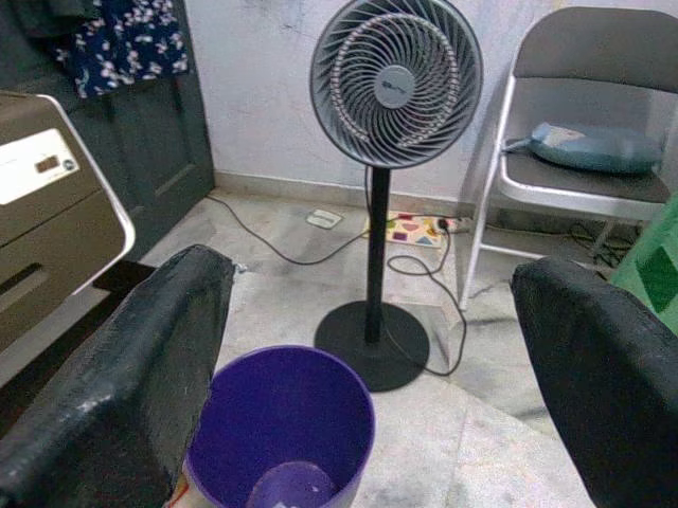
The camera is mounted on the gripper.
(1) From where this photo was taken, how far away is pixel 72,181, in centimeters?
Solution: around 48.7 centimeters
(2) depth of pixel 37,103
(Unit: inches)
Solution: around 18.3 inches
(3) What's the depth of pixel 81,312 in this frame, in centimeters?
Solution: around 54.3 centimeters
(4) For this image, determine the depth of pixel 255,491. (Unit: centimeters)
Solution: around 78.7 centimeters
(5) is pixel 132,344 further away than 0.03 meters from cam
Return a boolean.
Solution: true
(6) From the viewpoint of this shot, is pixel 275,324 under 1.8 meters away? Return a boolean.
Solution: true
